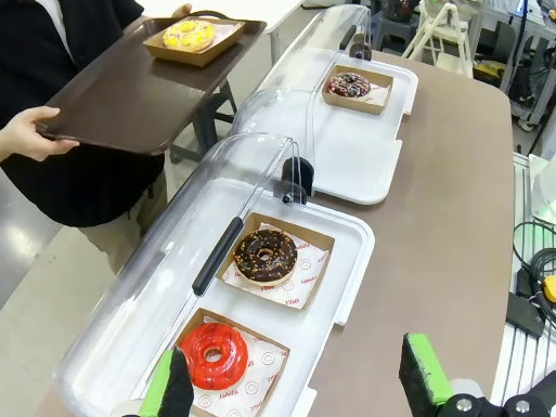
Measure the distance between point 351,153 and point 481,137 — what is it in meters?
0.368

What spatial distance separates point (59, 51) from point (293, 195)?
46.9cm

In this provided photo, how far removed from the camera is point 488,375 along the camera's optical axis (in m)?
0.503

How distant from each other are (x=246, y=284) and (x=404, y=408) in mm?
295

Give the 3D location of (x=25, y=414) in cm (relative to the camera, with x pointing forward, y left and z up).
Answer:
(117.2, 99.1, -80.2)

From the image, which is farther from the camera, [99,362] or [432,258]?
[432,258]

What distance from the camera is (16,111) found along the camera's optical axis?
1.678 feet

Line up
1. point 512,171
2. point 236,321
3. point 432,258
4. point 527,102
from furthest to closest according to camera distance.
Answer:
point 527,102 → point 512,171 → point 432,258 → point 236,321

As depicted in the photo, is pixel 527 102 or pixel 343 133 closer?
pixel 343 133

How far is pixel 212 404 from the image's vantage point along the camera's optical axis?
1.494 feet

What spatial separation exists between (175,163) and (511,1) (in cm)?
261.2

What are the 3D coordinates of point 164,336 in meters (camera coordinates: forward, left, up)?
(0.514, 0.158, -0.178)

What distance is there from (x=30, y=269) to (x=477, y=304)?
1.828m

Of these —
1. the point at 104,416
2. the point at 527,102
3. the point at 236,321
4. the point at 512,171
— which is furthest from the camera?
the point at 527,102

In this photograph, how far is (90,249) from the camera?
1693 mm

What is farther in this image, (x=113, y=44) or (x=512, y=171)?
(x=512, y=171)

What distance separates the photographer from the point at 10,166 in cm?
59.6

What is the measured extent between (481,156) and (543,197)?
10.06 inches

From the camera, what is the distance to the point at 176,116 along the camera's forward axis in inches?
18.90

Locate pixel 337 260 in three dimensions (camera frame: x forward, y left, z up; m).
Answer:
(0.621, -0.096, -0.082)

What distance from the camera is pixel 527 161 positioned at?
101.2 cm

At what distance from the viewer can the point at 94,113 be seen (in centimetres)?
49.6

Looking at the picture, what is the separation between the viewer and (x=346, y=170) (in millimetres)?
756
